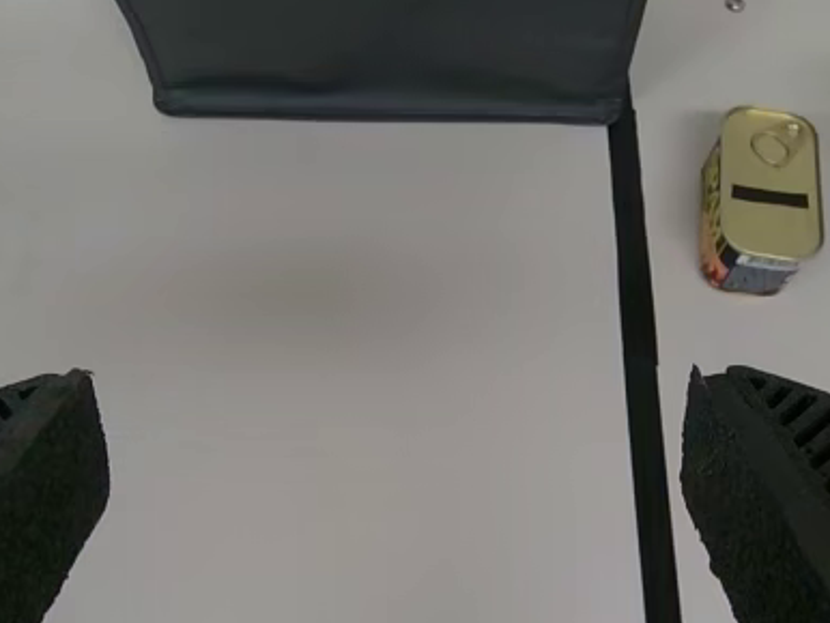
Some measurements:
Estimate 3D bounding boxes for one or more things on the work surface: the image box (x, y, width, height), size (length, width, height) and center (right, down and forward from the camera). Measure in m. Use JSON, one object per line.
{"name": "gold rectangular tin can", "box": [701, 107, 123, 187], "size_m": [0.101, 0.061, 0.049], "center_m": [0.193, -0.059, 0.479]}

